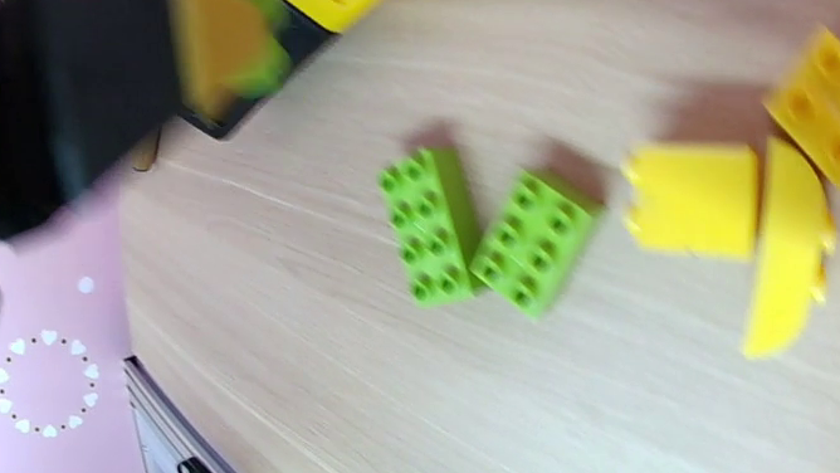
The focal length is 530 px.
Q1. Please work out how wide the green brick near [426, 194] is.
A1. 3.5 centimetres

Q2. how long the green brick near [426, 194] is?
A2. 6.3 centimetres

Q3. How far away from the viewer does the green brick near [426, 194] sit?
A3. 21.9 centimetres

